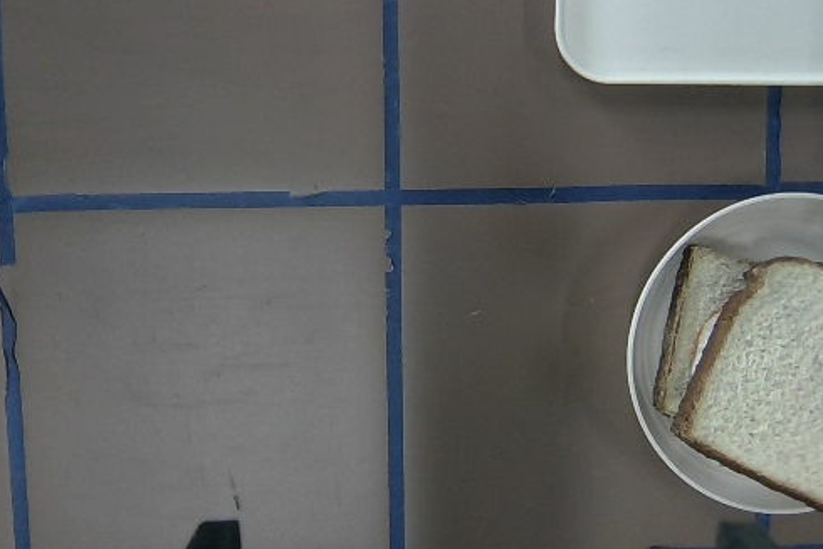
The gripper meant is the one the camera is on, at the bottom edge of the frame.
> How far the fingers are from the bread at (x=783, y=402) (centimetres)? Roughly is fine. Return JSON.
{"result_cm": 37}
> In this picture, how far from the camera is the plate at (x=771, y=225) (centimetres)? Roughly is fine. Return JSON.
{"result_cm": 48}
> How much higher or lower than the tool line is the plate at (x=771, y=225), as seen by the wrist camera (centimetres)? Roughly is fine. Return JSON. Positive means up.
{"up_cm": 4}
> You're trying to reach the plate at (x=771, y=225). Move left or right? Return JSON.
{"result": "right"}
